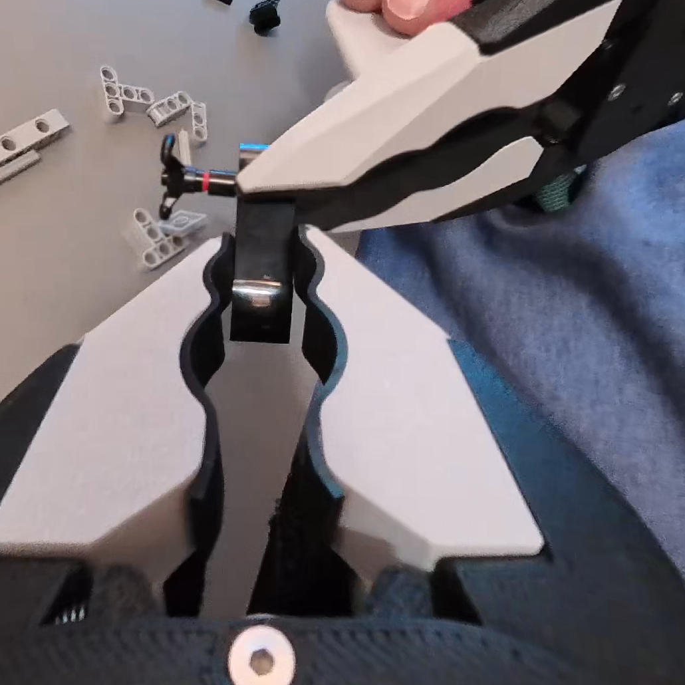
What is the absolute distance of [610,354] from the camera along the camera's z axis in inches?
9.65

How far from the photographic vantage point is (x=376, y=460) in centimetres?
7.6

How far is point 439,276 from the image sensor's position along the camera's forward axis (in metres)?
0.288

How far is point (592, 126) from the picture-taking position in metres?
0.176

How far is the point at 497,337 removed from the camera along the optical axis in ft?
0.858

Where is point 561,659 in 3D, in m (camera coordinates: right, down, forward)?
(0.021, 0.031, 0.060)

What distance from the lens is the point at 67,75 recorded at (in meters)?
0.201

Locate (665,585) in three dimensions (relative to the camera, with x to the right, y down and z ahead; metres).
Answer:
(0.034, 0.026, 0.068)

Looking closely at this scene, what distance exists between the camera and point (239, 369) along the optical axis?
0.755ft

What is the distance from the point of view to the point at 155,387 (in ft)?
0.271

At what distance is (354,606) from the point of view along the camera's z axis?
208mm
